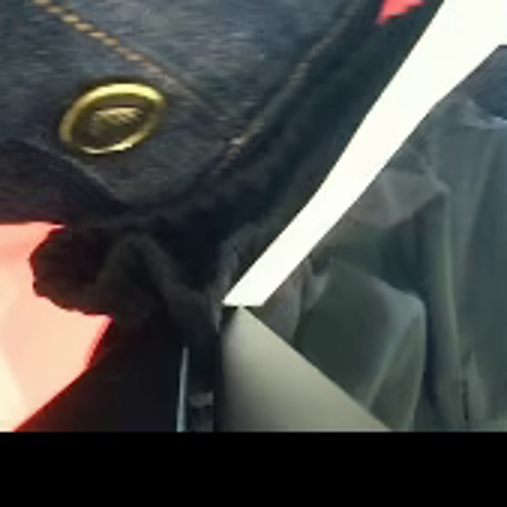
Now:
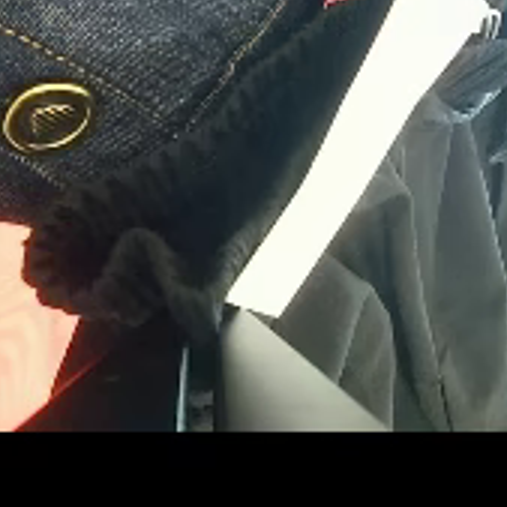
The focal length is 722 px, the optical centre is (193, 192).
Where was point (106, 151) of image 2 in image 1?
[165, 155]
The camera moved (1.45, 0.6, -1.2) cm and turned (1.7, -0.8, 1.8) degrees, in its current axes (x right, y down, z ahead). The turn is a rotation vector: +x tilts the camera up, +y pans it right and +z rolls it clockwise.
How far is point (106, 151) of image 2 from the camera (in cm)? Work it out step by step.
Match in image 1: (165, 155)
Lens distortion: small
With the camera's turn undone = (165, 155) rotated by (-1.7, 0.8, -1.8) degrees = (174, 177)
Disparity in x = 174 - 106 = 68 px
Pixels from centre = 174 - 193 = -19 px
Depth = (focal length * move right - pixels from centre * move ahead) / disparity = (722 * 1.45 - (-19) * (-1.2)) / 68 = (1046.9 - 22.8) / 68 = 1024.1 / 68 = 15.1 cm
